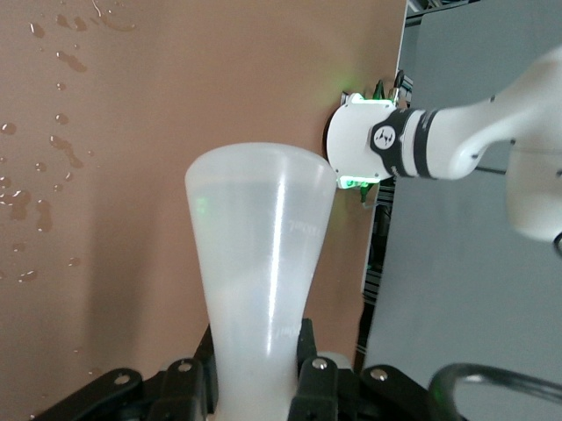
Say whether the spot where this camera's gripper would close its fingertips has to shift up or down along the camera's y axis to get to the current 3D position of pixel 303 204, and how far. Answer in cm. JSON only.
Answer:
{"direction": "up", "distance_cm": 6.3}

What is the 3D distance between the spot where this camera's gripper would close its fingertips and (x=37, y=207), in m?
0.285

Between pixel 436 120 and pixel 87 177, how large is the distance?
478mm

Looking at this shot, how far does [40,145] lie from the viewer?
12.56 inches

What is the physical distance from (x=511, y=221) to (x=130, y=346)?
0.535 metres

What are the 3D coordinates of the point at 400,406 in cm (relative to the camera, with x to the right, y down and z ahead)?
(3.3, 5.4, 9.3)

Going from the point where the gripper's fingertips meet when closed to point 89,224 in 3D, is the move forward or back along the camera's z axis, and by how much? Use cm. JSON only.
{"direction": "forward", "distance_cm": 19.8}

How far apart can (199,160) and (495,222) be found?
1.283 meters

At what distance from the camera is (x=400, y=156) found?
0.548m

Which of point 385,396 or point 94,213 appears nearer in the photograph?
point 385,396

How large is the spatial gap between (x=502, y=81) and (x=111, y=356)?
4.508ft

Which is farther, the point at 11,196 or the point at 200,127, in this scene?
the point at 200,127

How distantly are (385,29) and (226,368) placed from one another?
0.787 m

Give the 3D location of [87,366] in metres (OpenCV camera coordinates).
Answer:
(-0.224, 0.177, 0.385)

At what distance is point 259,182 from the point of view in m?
0.130

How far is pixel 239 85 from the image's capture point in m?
0.474

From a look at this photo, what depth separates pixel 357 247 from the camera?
796 millimetres

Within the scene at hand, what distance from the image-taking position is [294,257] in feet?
0.442

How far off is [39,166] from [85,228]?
7.6 centimetres

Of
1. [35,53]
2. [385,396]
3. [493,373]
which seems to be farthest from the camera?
[35,53]

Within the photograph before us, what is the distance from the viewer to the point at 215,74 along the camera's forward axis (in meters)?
0.444

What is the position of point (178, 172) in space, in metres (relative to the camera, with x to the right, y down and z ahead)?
(-0.132, -0.050, 0.429)

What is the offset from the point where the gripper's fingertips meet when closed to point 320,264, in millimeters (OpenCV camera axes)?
(88, 48, 531)

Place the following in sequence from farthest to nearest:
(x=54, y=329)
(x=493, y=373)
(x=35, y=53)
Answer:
1. (x=54, y=329)
2. (x=35, y=53)
3. (x=493, y=373)

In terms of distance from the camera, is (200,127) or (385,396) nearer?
(385,396)

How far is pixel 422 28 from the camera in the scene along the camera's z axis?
4.449 ft

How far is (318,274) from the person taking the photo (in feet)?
2.271
